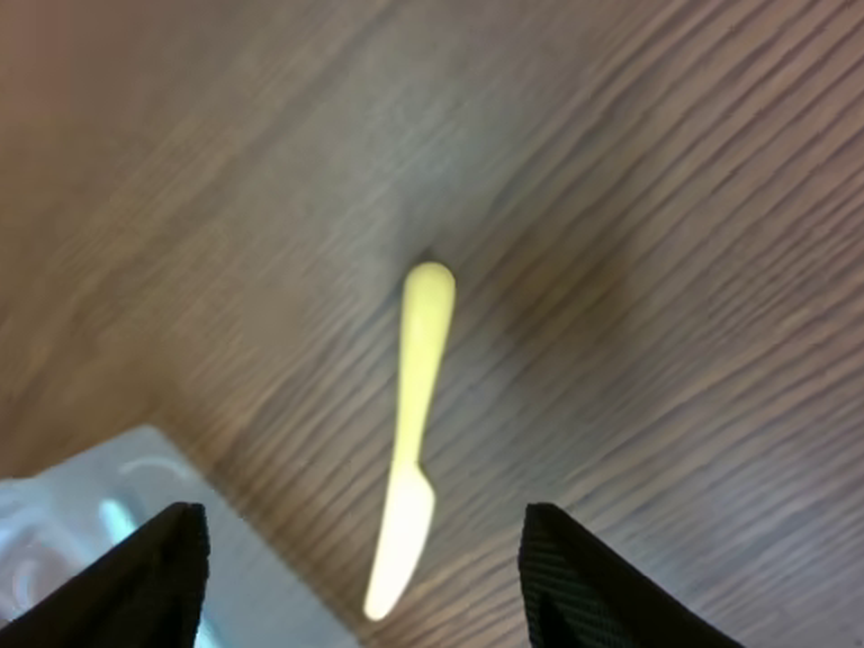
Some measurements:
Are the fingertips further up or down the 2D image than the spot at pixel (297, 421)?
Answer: down
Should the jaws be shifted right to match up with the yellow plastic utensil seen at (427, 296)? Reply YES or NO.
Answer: YES
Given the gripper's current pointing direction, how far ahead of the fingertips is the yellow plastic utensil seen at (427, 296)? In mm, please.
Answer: 169 millimetres
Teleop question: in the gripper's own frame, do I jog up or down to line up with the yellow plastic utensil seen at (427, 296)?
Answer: down
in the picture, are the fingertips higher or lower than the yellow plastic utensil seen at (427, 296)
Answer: lower
